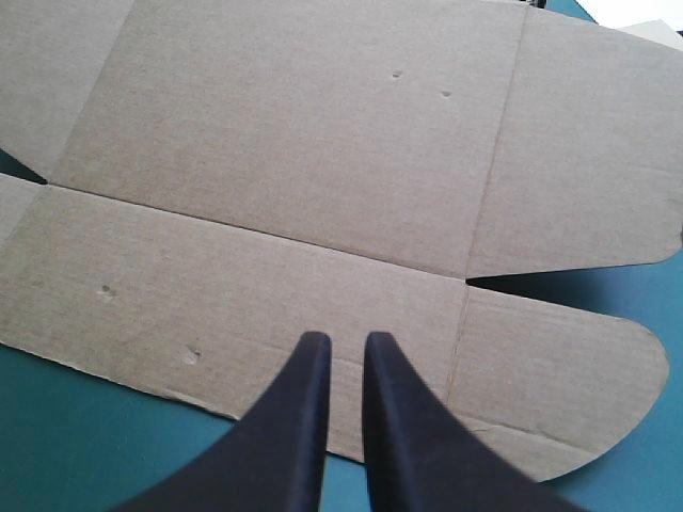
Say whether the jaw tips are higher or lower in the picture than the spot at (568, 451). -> The jaw tips are higher in the picture.
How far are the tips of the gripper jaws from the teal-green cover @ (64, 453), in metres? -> I'd put it at 0.207 metres.
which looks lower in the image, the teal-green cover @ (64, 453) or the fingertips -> The teal-green cover @ (64, 453) is lower in the image.
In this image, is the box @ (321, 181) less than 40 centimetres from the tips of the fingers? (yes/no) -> yes
